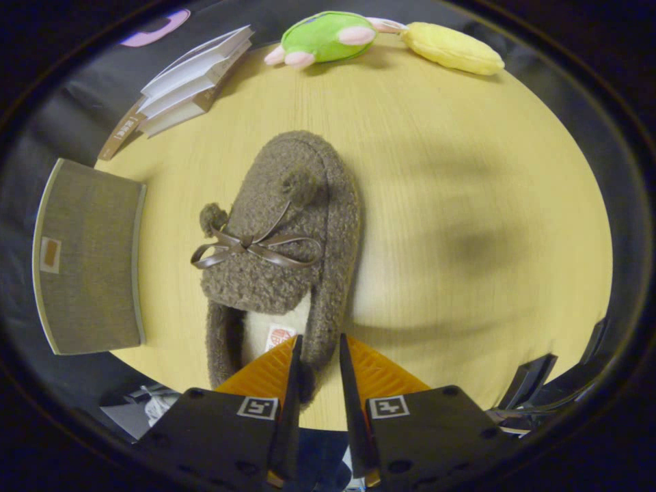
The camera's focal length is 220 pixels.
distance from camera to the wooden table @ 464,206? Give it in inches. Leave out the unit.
6.7
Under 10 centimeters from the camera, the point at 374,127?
Nope
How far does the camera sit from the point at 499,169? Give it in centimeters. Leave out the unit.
16.6
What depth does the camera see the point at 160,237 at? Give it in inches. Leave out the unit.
8.9
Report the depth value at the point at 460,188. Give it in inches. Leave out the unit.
6.8
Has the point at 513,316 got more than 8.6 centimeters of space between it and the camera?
Yep
